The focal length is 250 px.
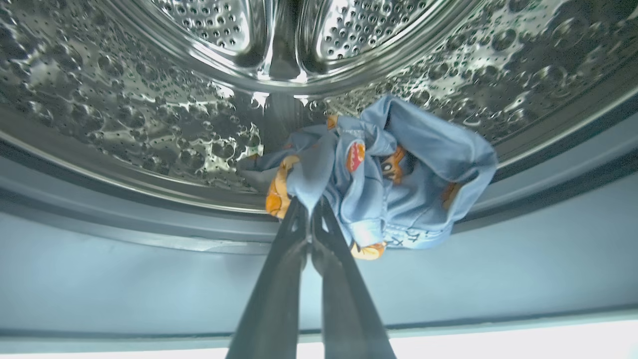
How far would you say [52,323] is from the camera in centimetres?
11.6

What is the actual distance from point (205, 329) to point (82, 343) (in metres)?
0.063

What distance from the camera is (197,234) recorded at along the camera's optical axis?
16.8cm

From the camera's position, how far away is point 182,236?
0.540 ft

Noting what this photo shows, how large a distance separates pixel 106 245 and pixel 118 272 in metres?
0.018

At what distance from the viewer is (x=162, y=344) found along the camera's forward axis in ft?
0.468

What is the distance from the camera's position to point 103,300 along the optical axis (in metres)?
0.133

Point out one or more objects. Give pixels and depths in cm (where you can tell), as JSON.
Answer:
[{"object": "steel drum", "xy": [125, 110]}, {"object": "grey gasket", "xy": [149, 235], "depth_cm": 15.5}, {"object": "blue bear-print garment", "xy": [398, 170]}]

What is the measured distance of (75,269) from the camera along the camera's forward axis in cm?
12.8

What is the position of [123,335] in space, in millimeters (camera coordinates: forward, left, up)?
(135, 111, -92)

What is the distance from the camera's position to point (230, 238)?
17.6cm

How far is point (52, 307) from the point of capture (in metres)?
0.117

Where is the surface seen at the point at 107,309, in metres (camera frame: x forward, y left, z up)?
(0.133, 0.119, -0.076)

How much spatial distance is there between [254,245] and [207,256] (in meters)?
0.033

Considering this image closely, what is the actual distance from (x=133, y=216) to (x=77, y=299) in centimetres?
5.1
